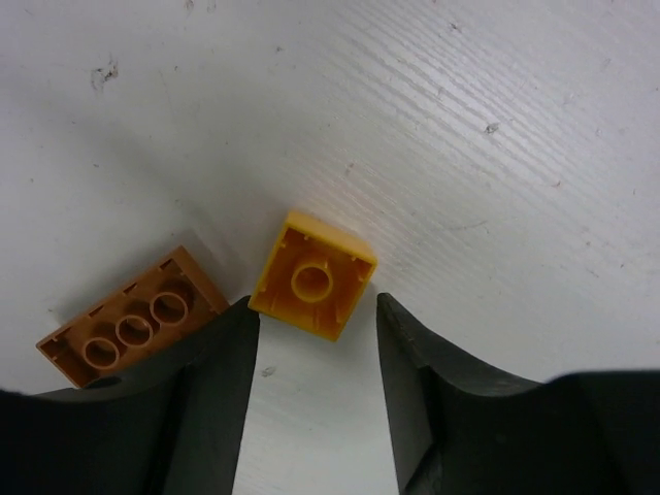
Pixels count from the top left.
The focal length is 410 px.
Operator: What is the distance between the camera and the upside-down brown brick seen at (x=133, y=319)?
A) 86 mm B) 250 mm C) 147 mm D) 50 mm
Robot: C
Operator: Out of pixel (x=537, y=467) and the upside-down yellow brick seen at (x=312, y=289), which is closer in?
A) pixel (x=537, y=467) B) the upside-down yellow brick seen at (x=312, y=289)
Robot: A
Operator: Depth to pixel (x=241, y=355), please.
A) 217 mm B) 65 mm C) 398 mm D) 119 mm
Robot: D
Operator: Tell me how far it is between pixel (x=241, y=355) and the upside-down yellow brick seen at (x=312, y=289).
A) 66 mm B) 32 mm C) 137 mm
Robot: B
Operator: I wonder if pixel (x=466, y=20) is further away from the camera than pixel (x=106, y=348).
A) Yes B) No
Robot: B
Operator: depth from camera for pixel (x=402, y=45)
A) 129 mm B) 262 mm C) 532 mm D) 1079 mm
Robot: A
